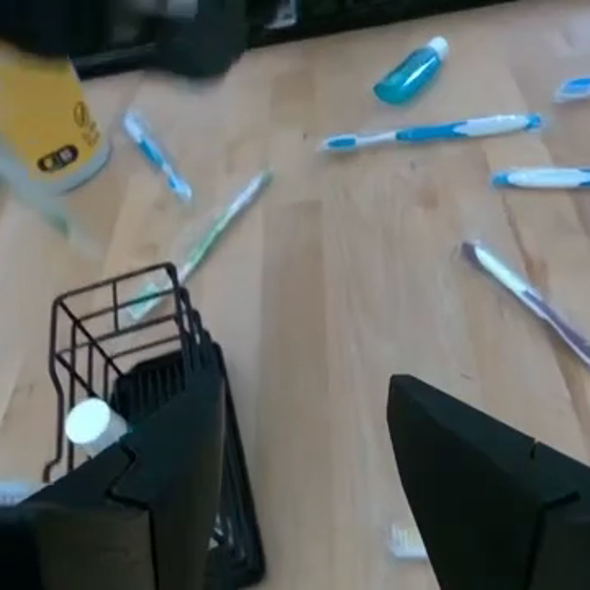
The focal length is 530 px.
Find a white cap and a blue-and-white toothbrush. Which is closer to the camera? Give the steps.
White cap: pixel (95, 426), depth ≈ 24.2 cm
Blue-and-white toothbrush: pixel (503, 123), depth ≈ 45.1 cm
Comparison: 24.2 < 45.1
Closer: white cap
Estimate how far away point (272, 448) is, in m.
0.325
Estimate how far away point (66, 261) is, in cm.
47.2
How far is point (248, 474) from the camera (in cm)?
31.6
